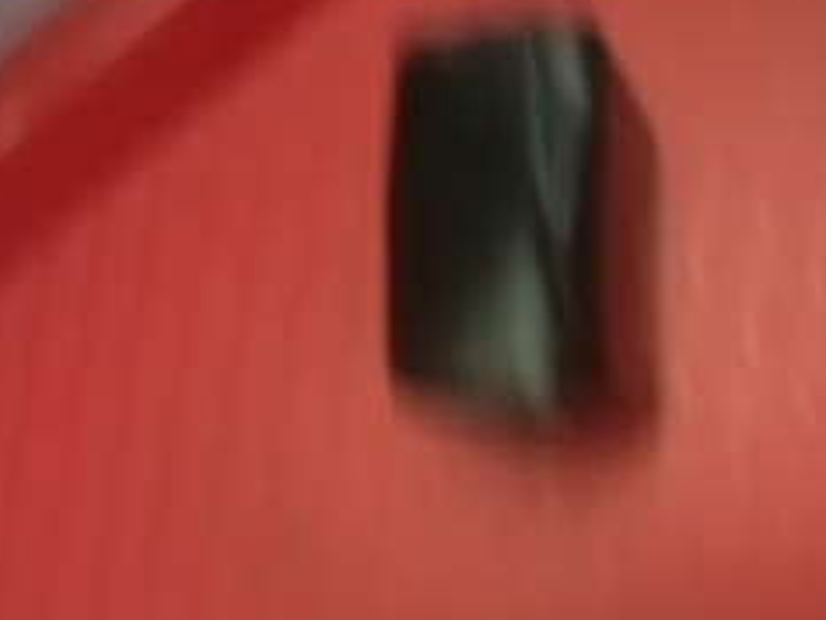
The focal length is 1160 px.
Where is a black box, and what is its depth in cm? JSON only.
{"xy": [523, 225], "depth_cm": 11.1}
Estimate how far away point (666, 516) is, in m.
0.155
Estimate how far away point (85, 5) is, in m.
0.156
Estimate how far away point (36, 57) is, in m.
0.156
